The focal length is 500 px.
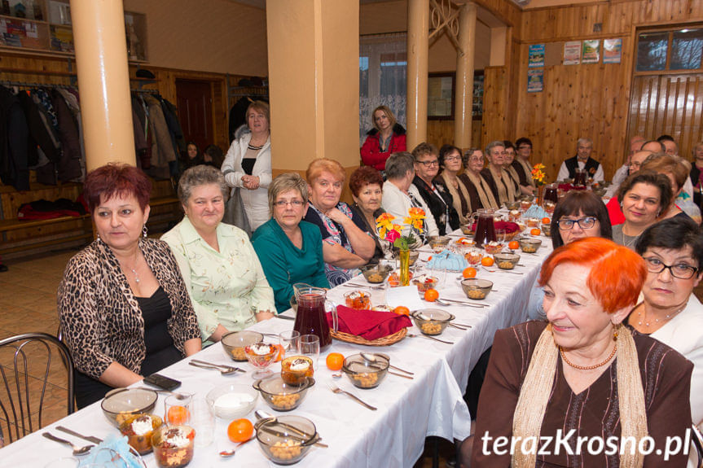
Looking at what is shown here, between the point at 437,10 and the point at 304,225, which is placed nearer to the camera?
the point at 304,225

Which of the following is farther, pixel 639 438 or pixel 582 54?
pixel 582 54

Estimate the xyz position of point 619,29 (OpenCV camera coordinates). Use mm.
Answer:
(3986, -3041, 7426)

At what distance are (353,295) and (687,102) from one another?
25.1 feet

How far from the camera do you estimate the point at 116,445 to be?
95 centimetres

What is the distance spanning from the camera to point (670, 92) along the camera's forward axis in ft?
24.5

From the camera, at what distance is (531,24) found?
799 cm

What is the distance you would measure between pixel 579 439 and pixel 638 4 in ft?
26.2

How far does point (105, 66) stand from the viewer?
8.54ft

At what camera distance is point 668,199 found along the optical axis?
8.48 ft

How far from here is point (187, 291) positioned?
2.06 metres

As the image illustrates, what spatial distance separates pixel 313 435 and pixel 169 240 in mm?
1322

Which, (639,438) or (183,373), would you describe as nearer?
(639,438)

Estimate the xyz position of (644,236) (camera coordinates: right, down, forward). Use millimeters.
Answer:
(981, 8, 1670)

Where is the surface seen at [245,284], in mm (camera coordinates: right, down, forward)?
(-487, 232, 2295)

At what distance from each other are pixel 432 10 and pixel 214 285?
195 inches

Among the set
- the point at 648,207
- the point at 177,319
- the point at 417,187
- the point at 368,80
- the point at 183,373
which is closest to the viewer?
the point at 183,373

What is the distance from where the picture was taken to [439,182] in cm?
446

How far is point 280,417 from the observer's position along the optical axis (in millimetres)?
1225

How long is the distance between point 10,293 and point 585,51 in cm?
816

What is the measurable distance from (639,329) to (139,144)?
571cm

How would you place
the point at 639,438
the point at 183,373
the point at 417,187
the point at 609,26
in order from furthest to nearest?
the point at 609,26, the point at 417,187, the point at 183,373, the point at 639,438

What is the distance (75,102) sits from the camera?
18.7 ft
